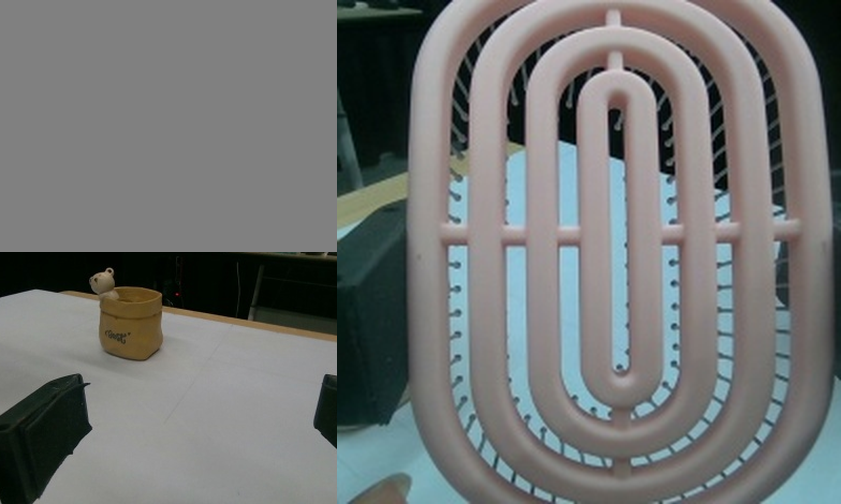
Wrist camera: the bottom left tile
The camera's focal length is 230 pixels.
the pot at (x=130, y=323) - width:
8 centimetres
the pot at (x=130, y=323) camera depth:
28 centimetres
